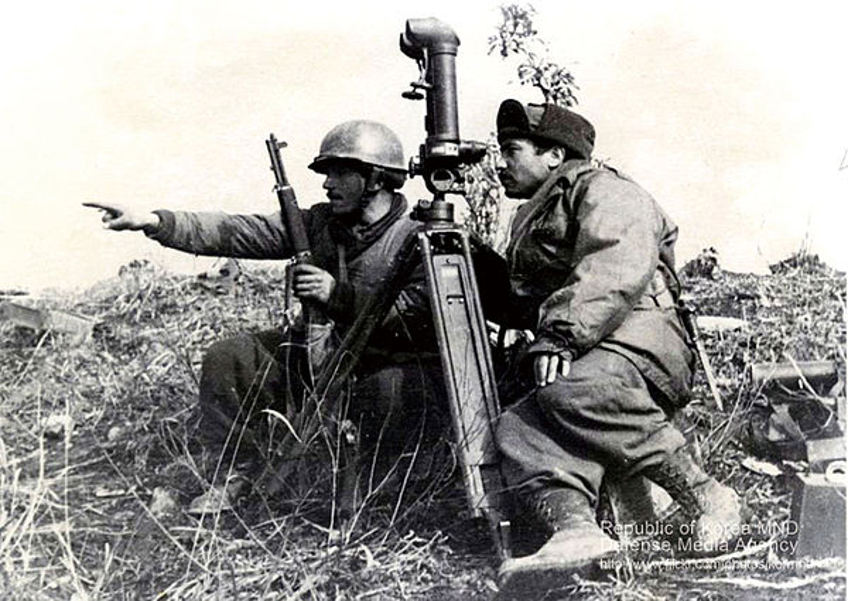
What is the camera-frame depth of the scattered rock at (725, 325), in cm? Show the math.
Edges: (696, 323), (748, 323)
Real size across the line of sight ~ 24.2 cm
Size in the image = 748 - 696 = 52 px
Focal length ~ 1050 px
Distance = focal length * real size / size in the image = 1050 * 24.2 / 52 = 488.7 cm
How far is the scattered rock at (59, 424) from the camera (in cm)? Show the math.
Edges: (40, 426), (74, 426)
Real size across the line of sight ~ 13.4 cm
Size in the image = 74 - 40 = 34 px
Distance = focal length * real size / size in the image = 1050 * 13.4 / 34 = 413.8 cm
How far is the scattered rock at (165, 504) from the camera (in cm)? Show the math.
Edges: (160, 487), (160, 518)
Real size across the line of sight ~ 11.1 cm
Size in the image = 518 - 487 = 31 px
Distance = focal length * real size / size in the image = 1050 * 11.1 / 31 = 376.0 cm
